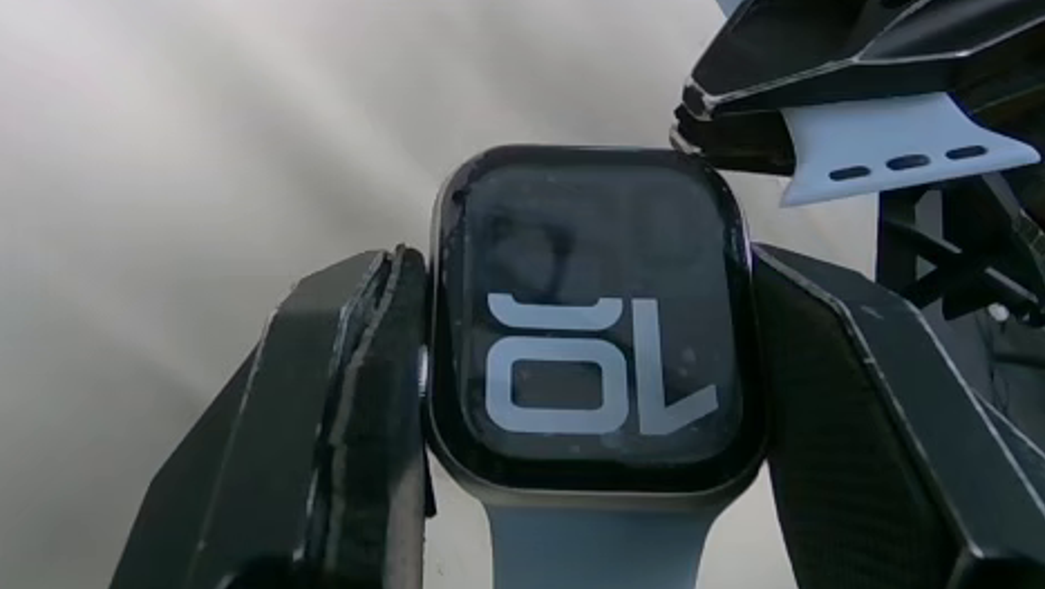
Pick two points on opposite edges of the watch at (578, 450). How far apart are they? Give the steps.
Actual size ~ 3.1 cm
Opposite edges: (435, 450), (761, 450)
Size in pixels = 761 - 435 = 326 px
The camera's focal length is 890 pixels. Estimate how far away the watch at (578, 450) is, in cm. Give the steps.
Depth = focal length * actual size / size in pixels = 890 * 3.1 / 326 = 8.5 cm
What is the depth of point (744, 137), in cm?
10.2
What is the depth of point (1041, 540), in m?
0.056
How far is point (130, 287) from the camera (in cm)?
12.2
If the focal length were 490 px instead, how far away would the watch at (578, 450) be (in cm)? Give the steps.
Depth = focal length * actual size / size in pixels = 490 * 3.1 / 326 = 4.7 cm
